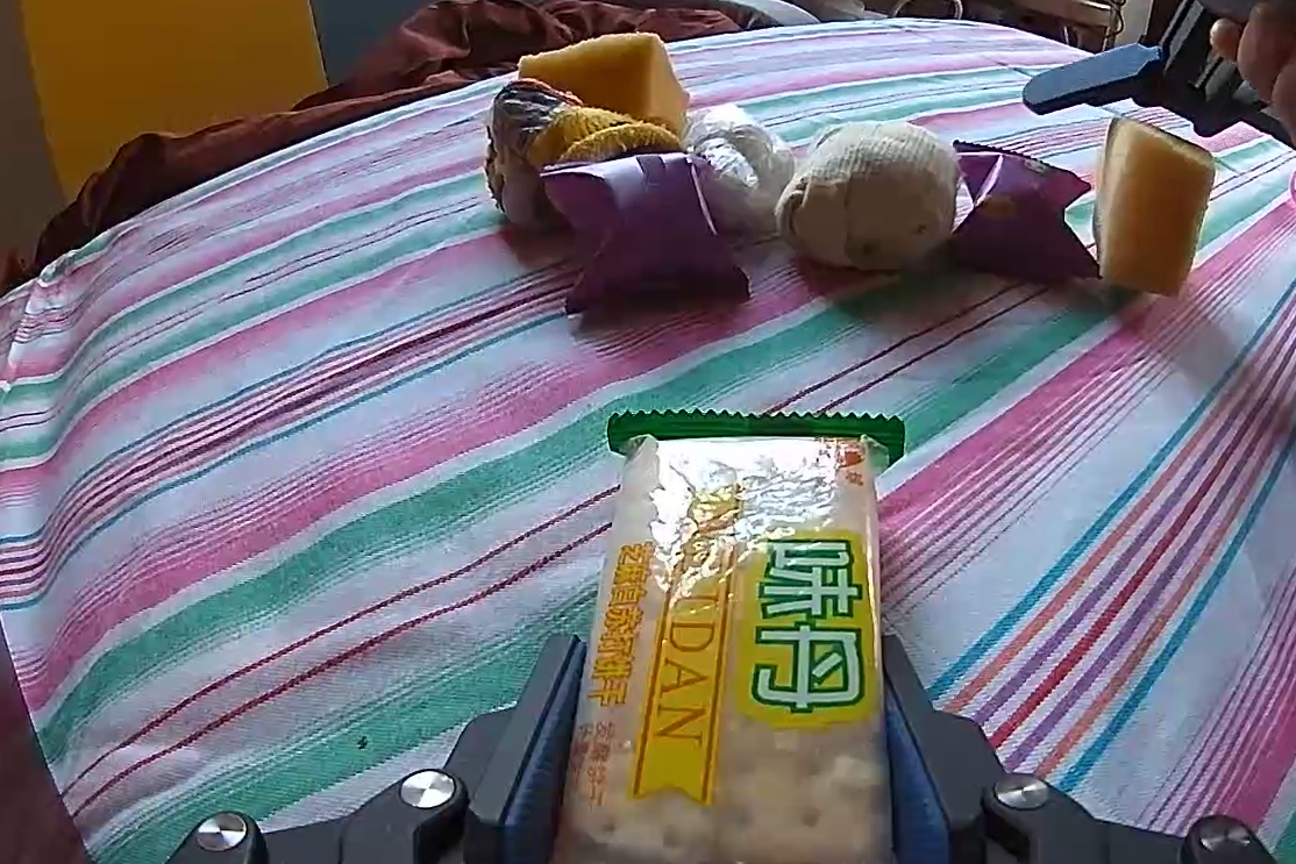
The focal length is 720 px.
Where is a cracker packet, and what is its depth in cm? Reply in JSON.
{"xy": [727, 809], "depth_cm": 8.7}
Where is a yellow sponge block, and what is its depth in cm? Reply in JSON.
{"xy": [1154, 179], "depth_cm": 18.4}
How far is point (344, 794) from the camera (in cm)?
10.2
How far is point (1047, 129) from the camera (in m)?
0.37
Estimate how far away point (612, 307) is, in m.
0.21
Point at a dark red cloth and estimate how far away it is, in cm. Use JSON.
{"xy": [456, 43], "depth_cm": 50.9}
